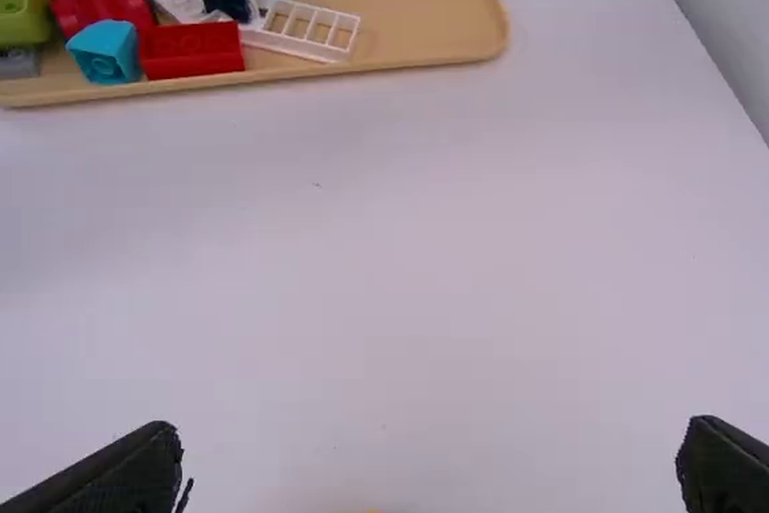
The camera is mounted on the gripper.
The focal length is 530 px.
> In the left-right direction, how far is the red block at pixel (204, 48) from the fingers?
left: 6.0 in
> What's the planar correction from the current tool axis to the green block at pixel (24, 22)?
left: 10.0 in, up: 2.5 in
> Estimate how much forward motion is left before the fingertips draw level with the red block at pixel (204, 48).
11.9 in
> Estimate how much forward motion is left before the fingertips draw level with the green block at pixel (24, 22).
11.1 in
